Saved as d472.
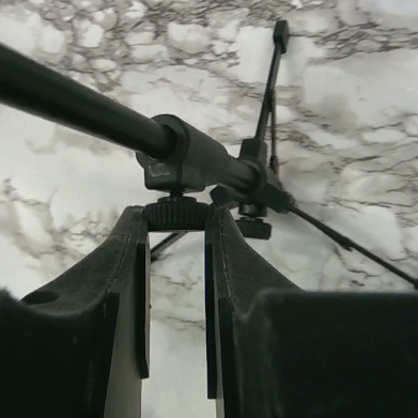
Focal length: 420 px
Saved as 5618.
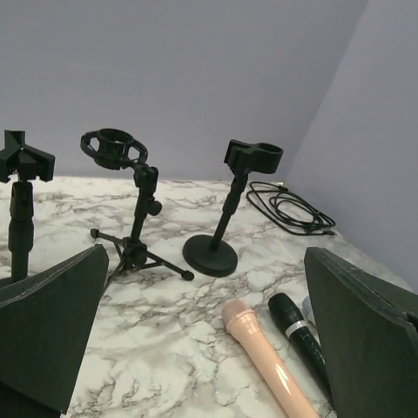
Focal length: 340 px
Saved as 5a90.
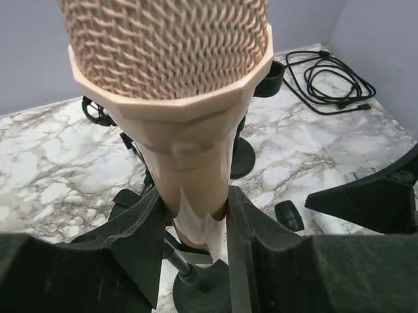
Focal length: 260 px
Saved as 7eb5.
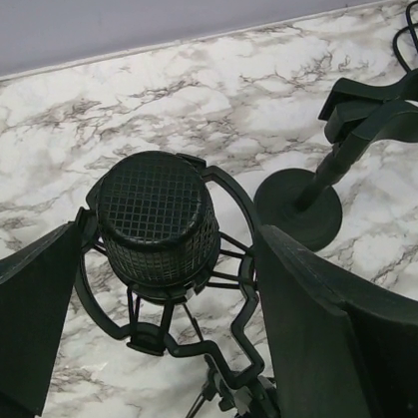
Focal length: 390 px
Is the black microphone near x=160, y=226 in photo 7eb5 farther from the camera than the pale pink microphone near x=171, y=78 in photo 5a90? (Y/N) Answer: Y
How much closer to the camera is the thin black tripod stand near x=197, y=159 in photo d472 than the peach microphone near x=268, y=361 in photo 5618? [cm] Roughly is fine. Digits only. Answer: 33
